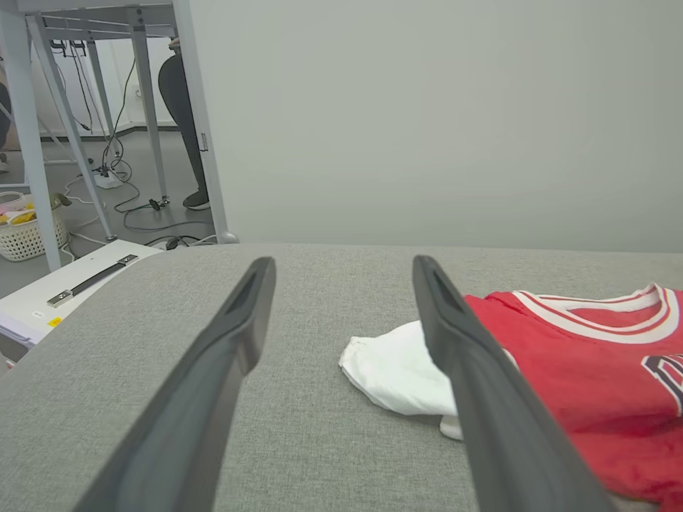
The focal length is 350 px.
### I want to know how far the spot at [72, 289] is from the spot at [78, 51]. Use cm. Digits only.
185.8

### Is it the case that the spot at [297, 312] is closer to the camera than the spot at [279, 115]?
Yes

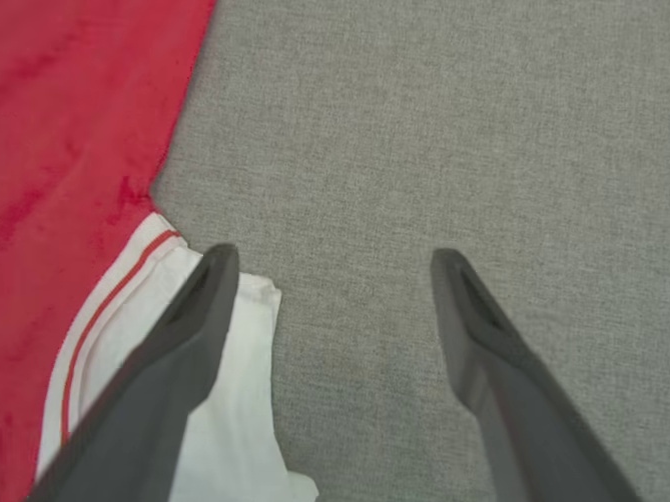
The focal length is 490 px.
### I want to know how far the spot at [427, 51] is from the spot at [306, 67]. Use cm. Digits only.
5.6

